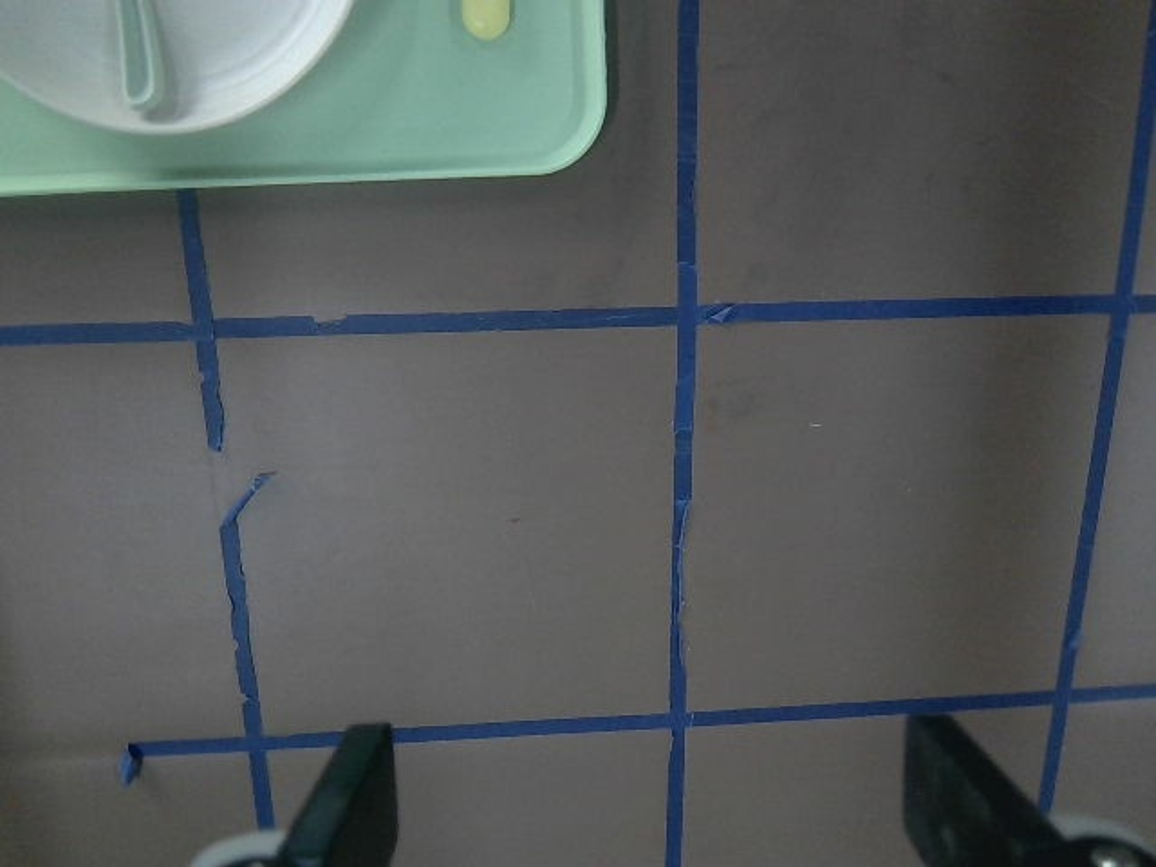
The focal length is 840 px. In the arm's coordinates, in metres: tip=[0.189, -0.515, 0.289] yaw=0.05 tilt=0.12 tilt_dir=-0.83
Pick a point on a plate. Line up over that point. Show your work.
Plate: at (235, 55)
Where the gripper would land: (567, 442)
Offset right in the image ≈ -0.146 m
Offset up in the image ≈ 0.190 m
Image right, in the arm's axes = (cos(yaw), sin(yaw)) = (cos(0.05), sin(0.05)) = (0.999, 0.050)
Image up, in the arm's axes = (-sin(yaw), cos(yaw)) = (-0.050, 0.999)
Move = offset right × image right + offset up × image up = -0.146 × (0.999, 0.050) + 0.190 × (-0.050, 0.999) = (-0.155, 0.183) m
Goal = tip + move = (0.189, -0.515) + (-0.155, 0.183) = (0.034, -0.332) m
Length of the move = √((-0.155)² + 0.183²) = 0.240 m
Lined up to begin with (within 0.02 m)? 0.240 ≥ 0.02, so no
